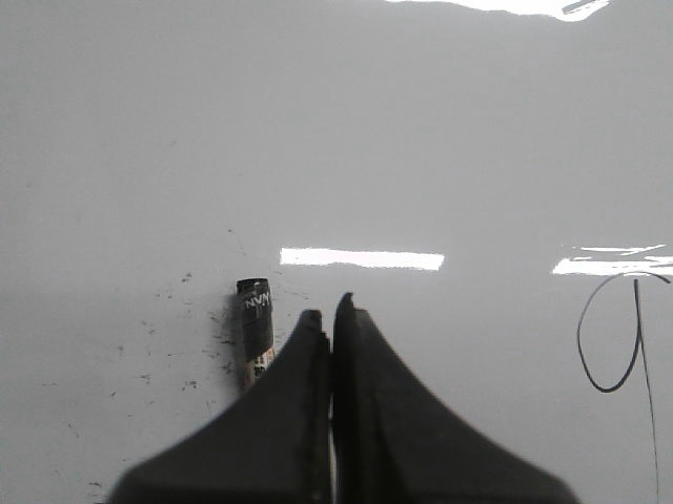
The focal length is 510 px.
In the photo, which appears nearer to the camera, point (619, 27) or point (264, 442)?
point (264, 442)

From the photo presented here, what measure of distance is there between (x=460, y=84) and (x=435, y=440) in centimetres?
35.3

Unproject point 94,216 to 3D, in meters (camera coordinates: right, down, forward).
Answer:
(-0.157, -0.008, 0.335)

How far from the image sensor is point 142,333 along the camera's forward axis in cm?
33.5

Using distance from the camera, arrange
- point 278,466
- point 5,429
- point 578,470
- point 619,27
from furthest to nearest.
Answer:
point 619,27, point 578,470, point 5,429, point 278,466

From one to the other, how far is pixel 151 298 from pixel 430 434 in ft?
0.980

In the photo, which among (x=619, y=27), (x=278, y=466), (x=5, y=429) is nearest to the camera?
(x=278, y=466)

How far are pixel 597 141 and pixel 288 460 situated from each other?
408 millimetres

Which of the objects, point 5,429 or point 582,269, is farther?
point 582,269

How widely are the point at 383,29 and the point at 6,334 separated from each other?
12.73 inches

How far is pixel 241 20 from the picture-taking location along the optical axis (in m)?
0.360

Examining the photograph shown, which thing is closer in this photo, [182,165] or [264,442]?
[264,442]

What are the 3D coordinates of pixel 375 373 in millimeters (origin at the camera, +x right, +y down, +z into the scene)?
(7, 25, 89)

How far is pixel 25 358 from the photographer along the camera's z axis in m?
0.324

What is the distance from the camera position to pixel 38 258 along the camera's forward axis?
12.91 inches

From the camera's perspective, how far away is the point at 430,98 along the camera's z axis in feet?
1.247

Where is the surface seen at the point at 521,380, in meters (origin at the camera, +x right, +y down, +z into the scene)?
(0.133, 0.110, 0.377)

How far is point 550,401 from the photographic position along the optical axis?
379 millimetres

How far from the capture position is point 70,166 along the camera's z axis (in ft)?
1.099

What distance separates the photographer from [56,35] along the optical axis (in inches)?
13.35

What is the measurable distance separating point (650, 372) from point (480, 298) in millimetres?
146

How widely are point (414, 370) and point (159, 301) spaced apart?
181 mm

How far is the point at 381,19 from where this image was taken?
14.90 inches
